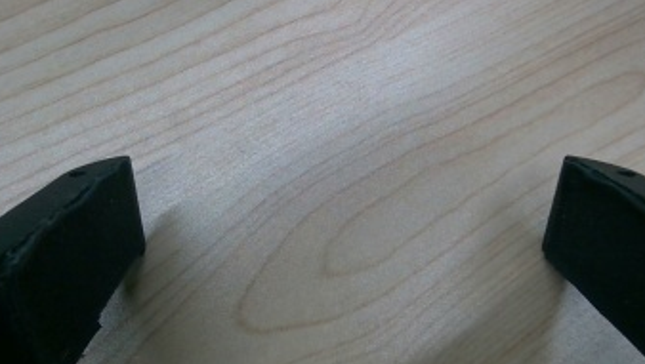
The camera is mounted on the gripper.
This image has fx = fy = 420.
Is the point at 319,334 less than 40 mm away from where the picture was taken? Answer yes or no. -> No
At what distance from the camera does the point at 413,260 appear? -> 96 mm
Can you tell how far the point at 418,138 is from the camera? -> 108 mm
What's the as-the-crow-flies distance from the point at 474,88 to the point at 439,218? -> 40 mm
